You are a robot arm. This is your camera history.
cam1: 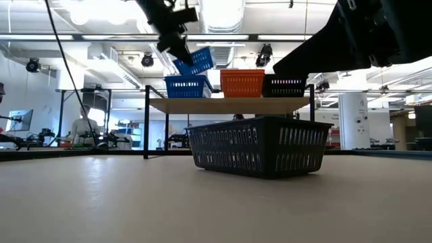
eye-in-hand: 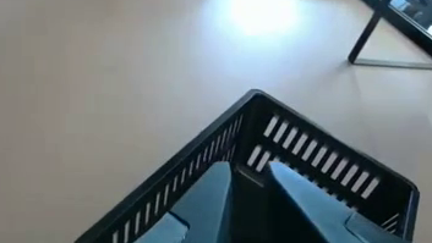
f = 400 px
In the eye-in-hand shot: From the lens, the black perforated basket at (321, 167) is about 9.4in away.
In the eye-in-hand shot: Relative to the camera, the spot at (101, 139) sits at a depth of 9.7in.
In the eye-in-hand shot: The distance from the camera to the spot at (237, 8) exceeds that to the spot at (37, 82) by 8.2in.
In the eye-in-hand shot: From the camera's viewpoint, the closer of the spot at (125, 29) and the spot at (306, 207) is the spot at (306, 207).
